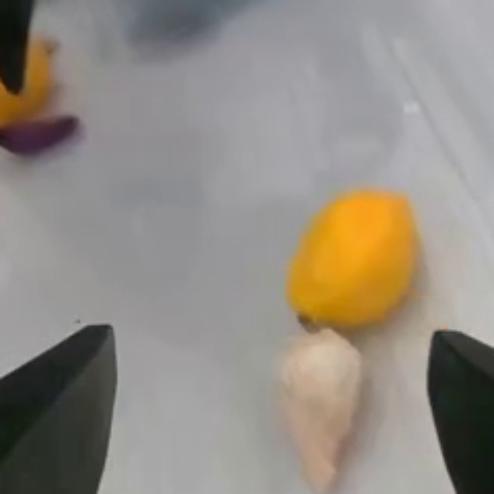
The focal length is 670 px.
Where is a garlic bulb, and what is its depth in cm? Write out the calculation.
Position in the image: (322, 402)
Endpoints: (283, 411), (357, 411)
Apparent size = 357 − 283 = 74 px
Real size ≈ 3.0 cm
Depth = focal length × real size / apparent size = 670 × 3.0 / 74 = 27.2 cm
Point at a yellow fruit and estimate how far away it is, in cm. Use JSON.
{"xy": [355, 258], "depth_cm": 27.9}
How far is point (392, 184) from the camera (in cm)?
33.8
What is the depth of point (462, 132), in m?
0.34
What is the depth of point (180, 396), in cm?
32.6
